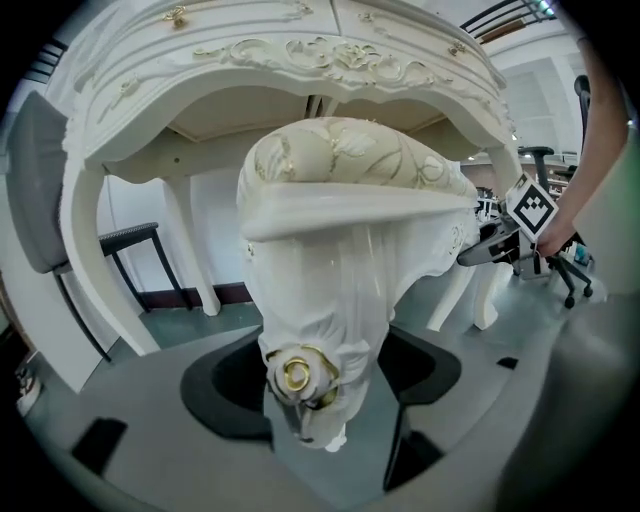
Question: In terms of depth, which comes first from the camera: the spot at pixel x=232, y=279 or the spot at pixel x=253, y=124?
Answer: spot at pixel x=253, y=124

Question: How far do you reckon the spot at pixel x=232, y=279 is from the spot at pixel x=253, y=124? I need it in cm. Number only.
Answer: 56.4

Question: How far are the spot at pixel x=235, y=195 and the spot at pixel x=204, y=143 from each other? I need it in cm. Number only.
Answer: 19.7

